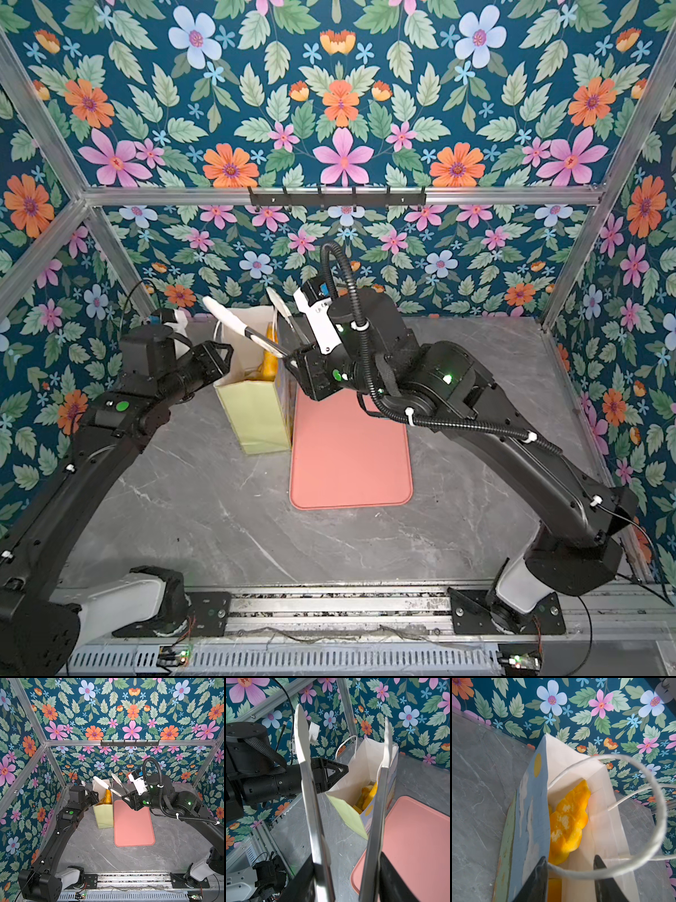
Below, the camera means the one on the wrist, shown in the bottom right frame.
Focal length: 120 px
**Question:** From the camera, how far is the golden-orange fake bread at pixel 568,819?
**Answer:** 20.1 cm

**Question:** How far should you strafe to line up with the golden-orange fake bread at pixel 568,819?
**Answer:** left 0.3 cm

